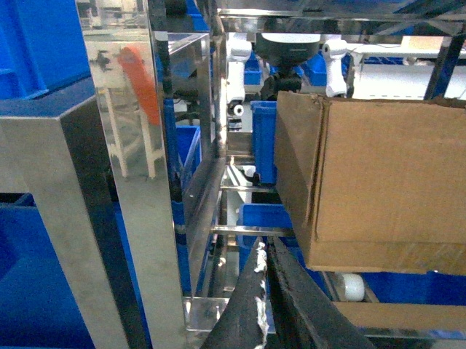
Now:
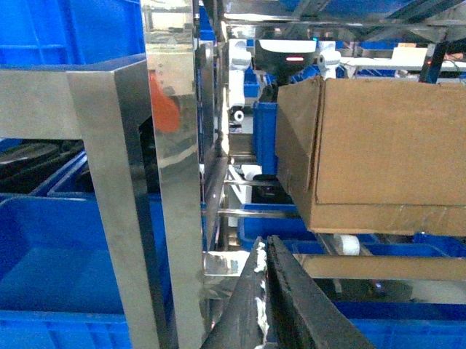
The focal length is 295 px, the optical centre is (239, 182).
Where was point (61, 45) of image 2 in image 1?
[9, 69]
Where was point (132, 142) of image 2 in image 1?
[93, 193]
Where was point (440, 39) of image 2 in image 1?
[456, 32]
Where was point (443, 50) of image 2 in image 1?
[460, 43]
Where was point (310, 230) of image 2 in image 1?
[309, 267]
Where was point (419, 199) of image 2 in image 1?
[433, 236]
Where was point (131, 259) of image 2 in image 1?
[102, 315]
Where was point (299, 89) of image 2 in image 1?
[300, 102]
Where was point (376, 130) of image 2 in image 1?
[386, 161]
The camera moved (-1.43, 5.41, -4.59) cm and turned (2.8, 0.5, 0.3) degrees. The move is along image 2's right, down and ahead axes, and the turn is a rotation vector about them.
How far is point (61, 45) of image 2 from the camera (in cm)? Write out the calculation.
Same point in image 1: (9, 69)
Lens distortion: small
Without the rotation = (9, 69) rotated by (-2.8, -0.5, -0.3) degrees = (8, 86)
Parallax in x = 8 − 61 = -53 px
Pixels from centre = 8 − 239 = -231 px
Depth = (focal length × move right − pixels from centre × move ahead) ÷ parallax = (295 × (-1.43) − (-231) × (-4.59)) ÷ (-53) = (-421.85 − 1060.29) ÷ (-53) = -1482.14 ÷ (-53) = 28.0 cm
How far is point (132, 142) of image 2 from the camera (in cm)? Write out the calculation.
Same point in image 1: (93, 193)
Lens distortion: small
Without the rotation = (93, 193) rotated by (-2.8, -0.5, -0.3) degrees = (89, 208)
Parallax in y = 208 − 142 = 66 px
Pixels from centre = 208 − 182 = 26 px
Depth = (focal length × move down − pixels from centre × move ahead) ÷ parallax = (295 × 5.41 − 26 × (-4.59)) ÷ 66 = (1595.95 − (-119.34)) ÷ 66 = 1715.29 ÷ 66 = 26.0 cm
